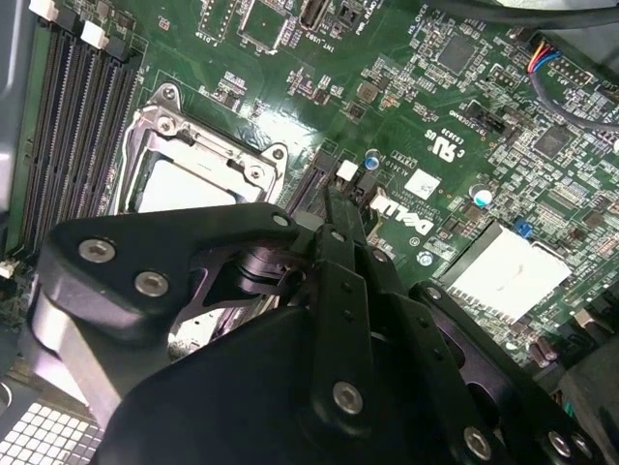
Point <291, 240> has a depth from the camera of 12.0 cm.
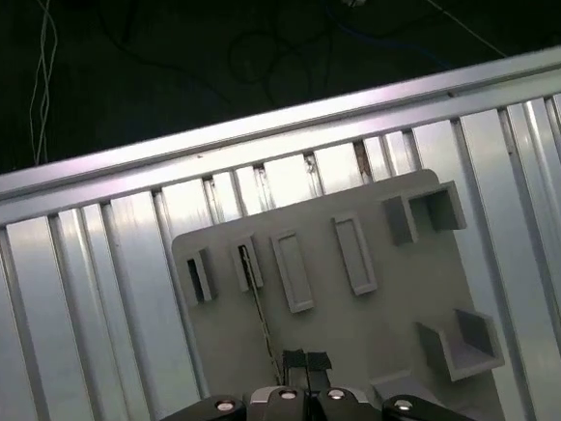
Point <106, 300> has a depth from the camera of 28.5 cm.
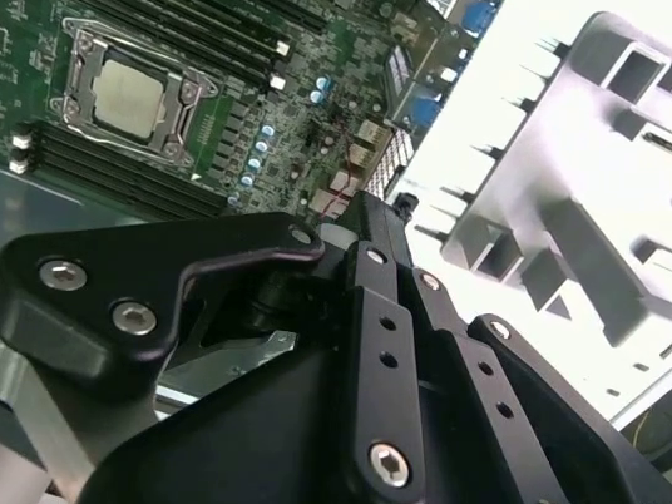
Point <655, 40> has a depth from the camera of 31.7 cm.
